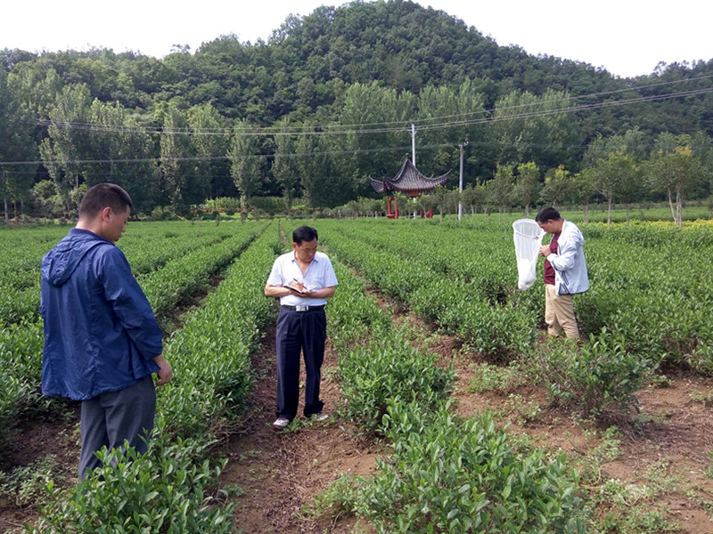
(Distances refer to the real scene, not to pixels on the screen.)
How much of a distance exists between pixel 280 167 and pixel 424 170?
20733 millimetres

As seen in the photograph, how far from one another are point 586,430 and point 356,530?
240 cm

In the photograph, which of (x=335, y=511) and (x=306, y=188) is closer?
(x=335, y=511)

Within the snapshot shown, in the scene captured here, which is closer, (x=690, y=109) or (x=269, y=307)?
(x=269, y=307)

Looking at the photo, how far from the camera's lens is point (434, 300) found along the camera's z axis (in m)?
7.00

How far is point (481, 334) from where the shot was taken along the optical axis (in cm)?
571

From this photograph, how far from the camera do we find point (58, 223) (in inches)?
1684

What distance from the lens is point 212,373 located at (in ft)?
13.0

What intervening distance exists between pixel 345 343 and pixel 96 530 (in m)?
3.67

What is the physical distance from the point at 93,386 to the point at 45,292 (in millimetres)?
593

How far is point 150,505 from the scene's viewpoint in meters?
2.24

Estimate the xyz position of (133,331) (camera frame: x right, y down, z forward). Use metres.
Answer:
(-1.23, 0.36, 2.46)

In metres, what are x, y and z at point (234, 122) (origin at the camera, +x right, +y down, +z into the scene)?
(-19.18, -22.84, 70.61)

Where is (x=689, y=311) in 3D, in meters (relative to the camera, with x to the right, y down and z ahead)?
(4.05, 0.55, 5.48)

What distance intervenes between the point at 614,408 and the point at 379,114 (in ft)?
212

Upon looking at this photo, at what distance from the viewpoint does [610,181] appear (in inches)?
1007

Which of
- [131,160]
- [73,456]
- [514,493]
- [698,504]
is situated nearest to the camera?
[514,493]

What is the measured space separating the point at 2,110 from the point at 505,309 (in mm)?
49438

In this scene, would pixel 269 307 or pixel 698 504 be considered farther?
pixel 269 307

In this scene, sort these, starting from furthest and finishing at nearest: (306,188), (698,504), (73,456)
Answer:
(306,188)
(73,456)
(698,504)

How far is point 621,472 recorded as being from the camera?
340 cm

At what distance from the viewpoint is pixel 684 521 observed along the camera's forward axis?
2.82 metres

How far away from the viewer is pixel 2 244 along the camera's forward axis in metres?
19.3
